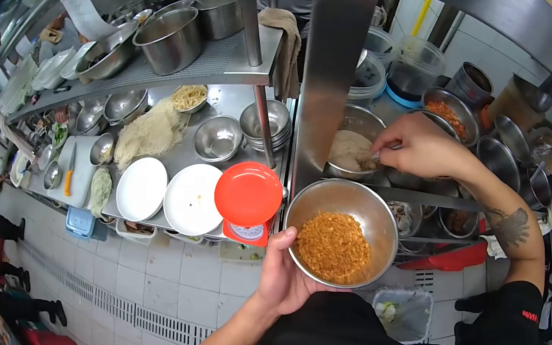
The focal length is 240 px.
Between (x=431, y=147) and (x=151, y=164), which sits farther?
(x=151, y=164)

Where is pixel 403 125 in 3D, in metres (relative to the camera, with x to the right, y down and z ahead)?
(0.146, -0.057, 0.240)

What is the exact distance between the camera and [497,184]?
189 millimetres

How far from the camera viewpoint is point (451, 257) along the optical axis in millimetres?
857

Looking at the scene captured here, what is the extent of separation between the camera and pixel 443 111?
418 millimetres

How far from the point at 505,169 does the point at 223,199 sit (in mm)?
661

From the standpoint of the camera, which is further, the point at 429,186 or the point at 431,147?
the point at 429,186

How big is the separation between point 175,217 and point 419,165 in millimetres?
665

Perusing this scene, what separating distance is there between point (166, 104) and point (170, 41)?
503 millimetres

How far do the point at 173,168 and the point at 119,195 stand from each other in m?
0.23

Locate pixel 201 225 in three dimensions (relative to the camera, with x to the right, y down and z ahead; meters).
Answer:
(-0.230, 0.155, 0.672)

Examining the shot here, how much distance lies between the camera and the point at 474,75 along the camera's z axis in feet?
1.28

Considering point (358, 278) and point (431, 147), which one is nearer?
point (431, 147)

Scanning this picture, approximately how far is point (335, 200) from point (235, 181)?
11.20 inches

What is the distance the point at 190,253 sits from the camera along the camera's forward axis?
1447mm

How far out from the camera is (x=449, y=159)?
0.21m

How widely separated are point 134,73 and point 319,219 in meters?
0.52

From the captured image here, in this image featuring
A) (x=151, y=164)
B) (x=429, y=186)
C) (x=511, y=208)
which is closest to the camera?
(x=511, y=208)

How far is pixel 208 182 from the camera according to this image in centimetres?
74.0

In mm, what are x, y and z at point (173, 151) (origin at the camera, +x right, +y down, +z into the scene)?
(-399, -86, 843)

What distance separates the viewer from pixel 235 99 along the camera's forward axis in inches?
36.56

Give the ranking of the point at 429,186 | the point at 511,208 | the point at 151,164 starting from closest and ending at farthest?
the point at 511,208
the point at 429,186
the point at 151,164

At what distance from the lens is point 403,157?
0.791 feet
